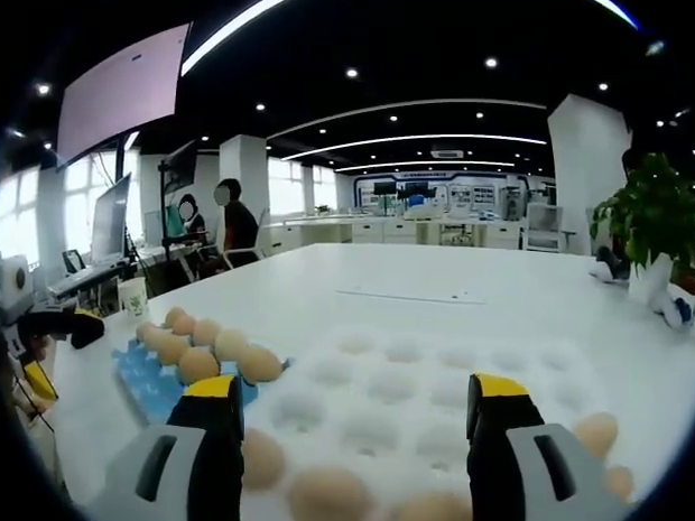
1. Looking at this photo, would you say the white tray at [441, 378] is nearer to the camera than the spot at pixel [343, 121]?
yes
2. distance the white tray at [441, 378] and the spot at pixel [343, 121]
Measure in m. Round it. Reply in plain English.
5.0 metres or so.
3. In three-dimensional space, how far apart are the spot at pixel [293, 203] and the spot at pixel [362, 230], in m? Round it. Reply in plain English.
~3.5 metres
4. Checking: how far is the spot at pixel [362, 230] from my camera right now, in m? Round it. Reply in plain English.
Its depth is about 2.8 metres.
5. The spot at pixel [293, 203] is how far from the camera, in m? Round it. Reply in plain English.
Looks like 5.8 metres.
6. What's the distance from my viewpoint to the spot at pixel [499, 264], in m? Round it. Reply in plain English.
0.6 metres or so.
